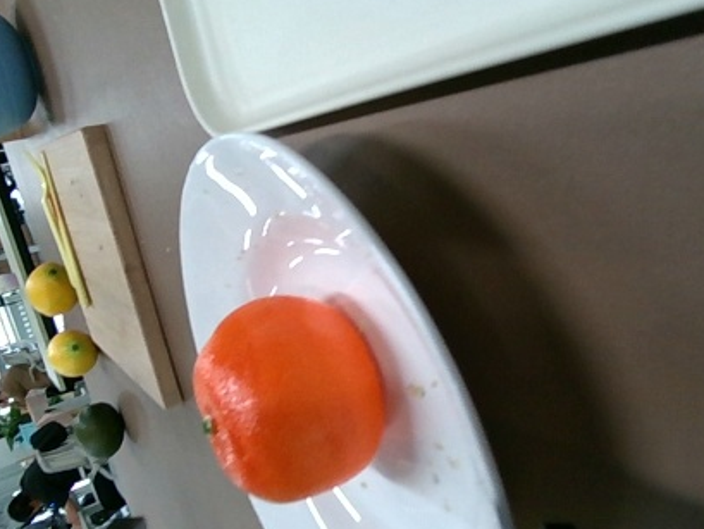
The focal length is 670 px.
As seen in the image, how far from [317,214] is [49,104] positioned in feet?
1.84

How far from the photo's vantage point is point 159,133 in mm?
405

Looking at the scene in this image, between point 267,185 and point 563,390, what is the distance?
11.7 cm

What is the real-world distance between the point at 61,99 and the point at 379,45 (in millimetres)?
514

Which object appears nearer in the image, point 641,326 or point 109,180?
point 641,326

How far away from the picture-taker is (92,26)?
46.0cm

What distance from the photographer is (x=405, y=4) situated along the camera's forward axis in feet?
0.59

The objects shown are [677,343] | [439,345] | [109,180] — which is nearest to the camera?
[677,343]

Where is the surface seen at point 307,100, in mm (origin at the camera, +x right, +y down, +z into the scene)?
(-15, -57, 239)

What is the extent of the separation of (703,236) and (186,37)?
245mm

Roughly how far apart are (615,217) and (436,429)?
0.329ft

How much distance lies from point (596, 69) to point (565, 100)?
0.01 meters

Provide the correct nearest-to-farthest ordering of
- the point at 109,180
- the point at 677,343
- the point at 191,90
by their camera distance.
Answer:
the point at 677,343, the point at 191,90, the point at 109,180

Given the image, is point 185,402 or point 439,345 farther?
point 185,402

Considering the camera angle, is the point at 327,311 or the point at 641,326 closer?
the point at 641,326

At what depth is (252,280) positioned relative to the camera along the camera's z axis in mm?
278

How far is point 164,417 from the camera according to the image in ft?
2.19

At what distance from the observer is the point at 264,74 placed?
10.28 inches

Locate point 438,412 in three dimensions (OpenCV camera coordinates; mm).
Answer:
(27, 47, 208)

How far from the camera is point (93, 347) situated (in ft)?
3.09

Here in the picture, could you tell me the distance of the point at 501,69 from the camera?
0.16 m

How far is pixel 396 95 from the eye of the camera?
19.6 centimetres

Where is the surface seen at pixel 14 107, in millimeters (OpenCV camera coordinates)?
(-342, -159, 704)
